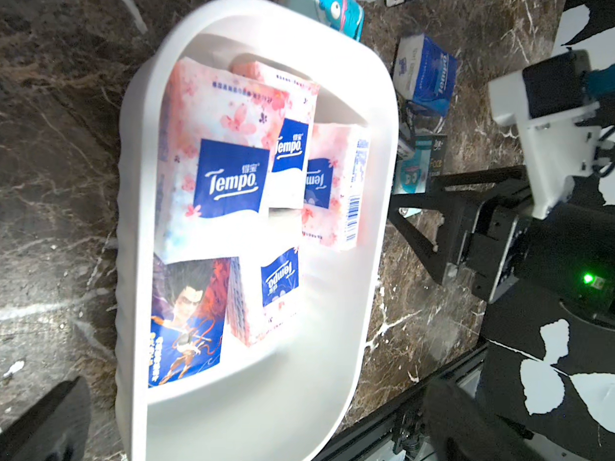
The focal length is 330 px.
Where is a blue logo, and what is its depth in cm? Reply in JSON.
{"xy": [225, 168], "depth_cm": 13.5}
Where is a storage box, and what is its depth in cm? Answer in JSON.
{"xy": [262, 439], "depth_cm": 21.8}
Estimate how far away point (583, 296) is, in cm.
19.9
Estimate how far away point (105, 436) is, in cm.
19.3
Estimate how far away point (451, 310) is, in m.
0.55
